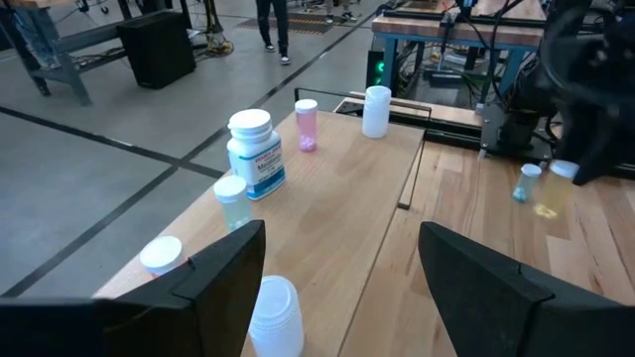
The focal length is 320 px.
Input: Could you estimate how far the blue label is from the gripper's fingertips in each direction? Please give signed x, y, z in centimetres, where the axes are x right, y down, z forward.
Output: [-7.1, -4.6, 20.0]
